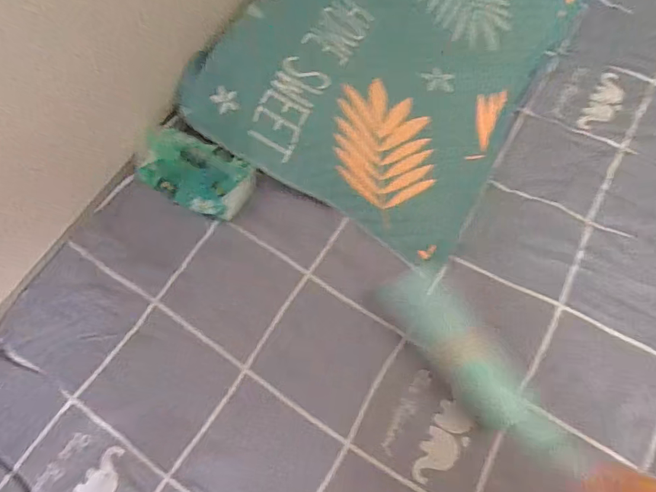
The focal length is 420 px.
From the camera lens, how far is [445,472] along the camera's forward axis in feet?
1.632

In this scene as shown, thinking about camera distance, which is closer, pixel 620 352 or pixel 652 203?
pixel 620 352

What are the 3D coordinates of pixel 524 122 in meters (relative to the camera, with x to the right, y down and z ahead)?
(0.320, -0.201, 0.668)

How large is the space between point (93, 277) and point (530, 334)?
0.601 m

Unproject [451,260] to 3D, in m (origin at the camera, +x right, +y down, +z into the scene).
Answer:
(0.176, 0.020, 0.587)

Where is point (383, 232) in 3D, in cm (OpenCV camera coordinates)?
(8.0, -1.9, 59.9)

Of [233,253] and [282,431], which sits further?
[233,253]

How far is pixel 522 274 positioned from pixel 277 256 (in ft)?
1.127

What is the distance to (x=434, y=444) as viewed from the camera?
1.671 feet

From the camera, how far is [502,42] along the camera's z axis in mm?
646

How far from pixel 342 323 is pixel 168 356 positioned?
246mm

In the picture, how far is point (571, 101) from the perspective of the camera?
670mm

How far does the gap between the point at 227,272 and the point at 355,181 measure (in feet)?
0.714

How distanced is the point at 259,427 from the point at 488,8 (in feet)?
2.327

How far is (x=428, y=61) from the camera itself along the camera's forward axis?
25.73 inches

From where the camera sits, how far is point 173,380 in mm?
591

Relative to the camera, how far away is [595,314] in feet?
1.782

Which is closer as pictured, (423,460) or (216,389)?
(423,460)

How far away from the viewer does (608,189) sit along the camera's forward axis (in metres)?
0.609

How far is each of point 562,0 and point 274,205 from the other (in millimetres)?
584

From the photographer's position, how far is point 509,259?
581mm
